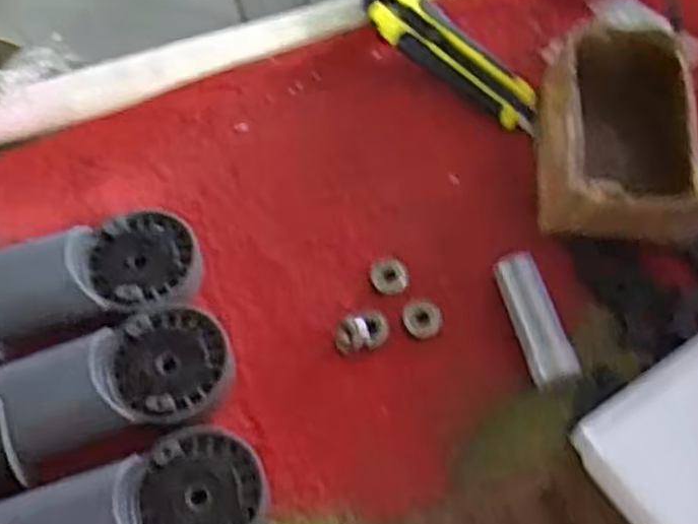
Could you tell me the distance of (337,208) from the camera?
496 millimetres

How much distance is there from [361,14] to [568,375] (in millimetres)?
278

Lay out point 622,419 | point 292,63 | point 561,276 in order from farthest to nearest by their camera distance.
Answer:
point 292,63
point 561,276
point 622,419

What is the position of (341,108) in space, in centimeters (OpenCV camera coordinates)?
(-0.5, -10.5, 53.5)

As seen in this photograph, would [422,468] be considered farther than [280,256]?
No

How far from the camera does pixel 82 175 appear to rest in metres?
0.52

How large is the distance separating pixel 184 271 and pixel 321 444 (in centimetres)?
12.6

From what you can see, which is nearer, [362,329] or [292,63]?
[362,329]

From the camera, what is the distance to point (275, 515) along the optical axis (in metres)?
0.41

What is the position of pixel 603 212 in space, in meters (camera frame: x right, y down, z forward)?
(0.141, -0.027, 0.435)

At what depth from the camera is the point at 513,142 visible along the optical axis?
511 mm

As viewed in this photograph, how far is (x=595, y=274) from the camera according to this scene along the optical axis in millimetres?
461

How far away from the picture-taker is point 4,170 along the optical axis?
526 millimetres

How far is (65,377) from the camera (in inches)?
15.93

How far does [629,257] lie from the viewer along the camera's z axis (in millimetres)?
457

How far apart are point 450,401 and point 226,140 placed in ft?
0.73

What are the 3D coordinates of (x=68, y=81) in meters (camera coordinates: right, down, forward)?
(-0.184, -0.118, 0.516)

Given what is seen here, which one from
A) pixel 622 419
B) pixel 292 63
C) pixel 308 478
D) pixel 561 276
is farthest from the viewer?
pixel 292 63

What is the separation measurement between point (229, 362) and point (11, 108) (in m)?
0.23

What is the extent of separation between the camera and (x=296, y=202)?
49.8cm

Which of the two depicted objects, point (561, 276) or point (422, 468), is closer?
point (422, 468)

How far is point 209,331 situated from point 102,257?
0.08m

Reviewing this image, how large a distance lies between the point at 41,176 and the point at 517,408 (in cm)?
33.8
